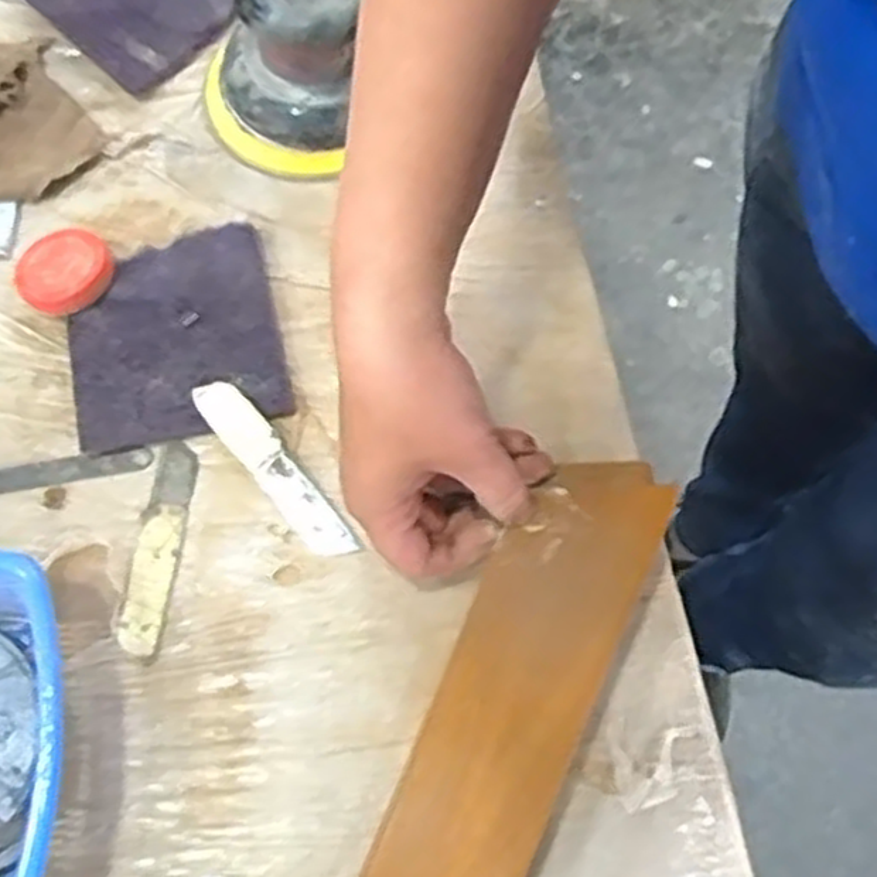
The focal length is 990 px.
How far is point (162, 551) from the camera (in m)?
0.446
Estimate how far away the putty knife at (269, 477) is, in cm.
45.9
